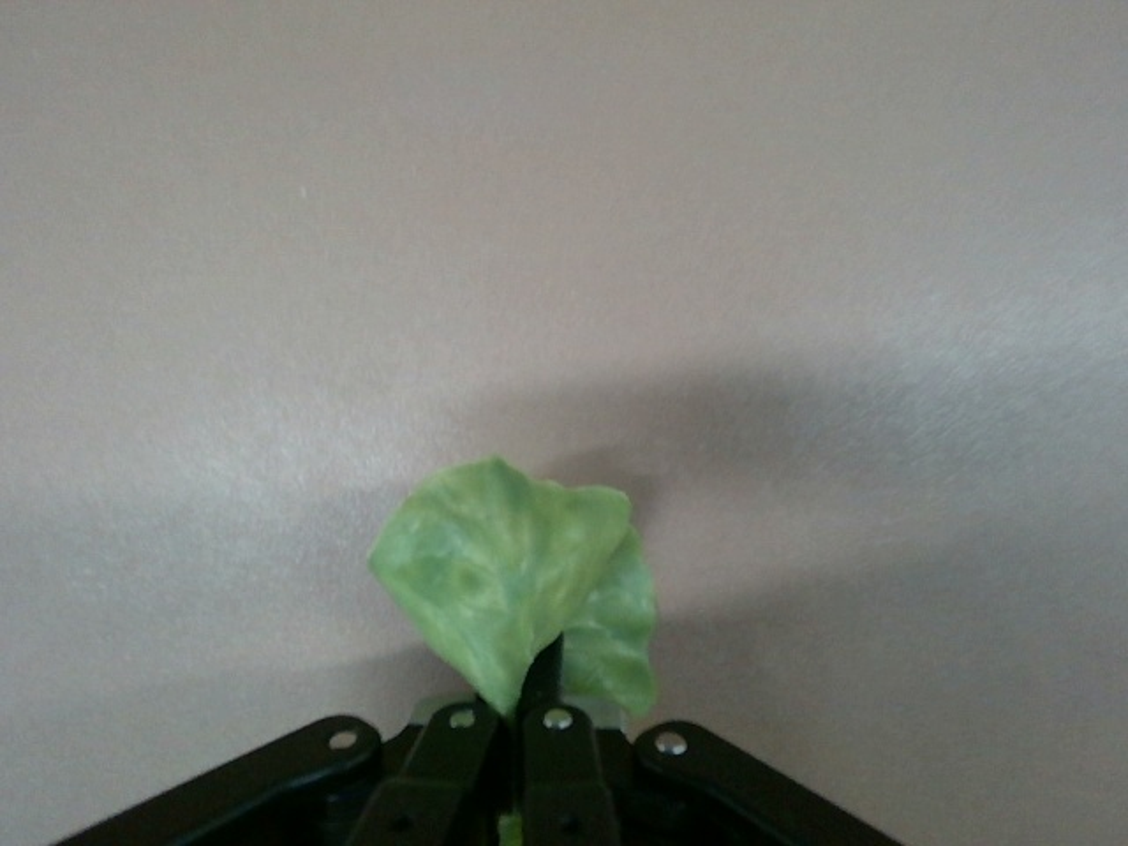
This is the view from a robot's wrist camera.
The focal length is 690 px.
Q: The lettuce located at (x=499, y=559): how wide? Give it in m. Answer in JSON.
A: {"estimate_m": 0.055}
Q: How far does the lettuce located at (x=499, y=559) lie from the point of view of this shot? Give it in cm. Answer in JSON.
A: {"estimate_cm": 13.2}
